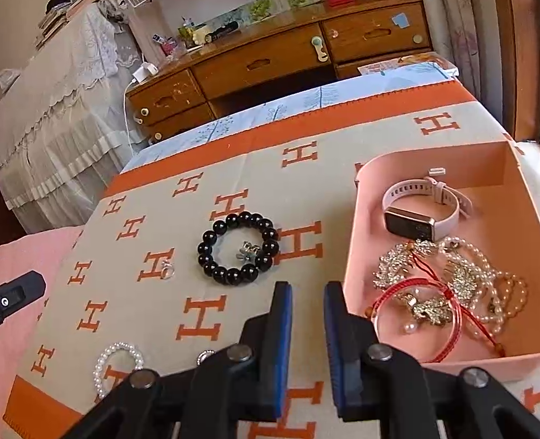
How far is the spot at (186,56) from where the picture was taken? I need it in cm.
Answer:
116.0 centimetres
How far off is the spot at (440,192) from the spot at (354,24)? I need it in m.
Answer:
0.853 metres
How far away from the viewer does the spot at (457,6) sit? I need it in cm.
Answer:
67.0 centimetres
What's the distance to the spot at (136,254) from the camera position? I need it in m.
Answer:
0.382 metres
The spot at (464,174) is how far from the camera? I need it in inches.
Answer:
9.1 inches
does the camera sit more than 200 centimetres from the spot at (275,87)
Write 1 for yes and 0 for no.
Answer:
0
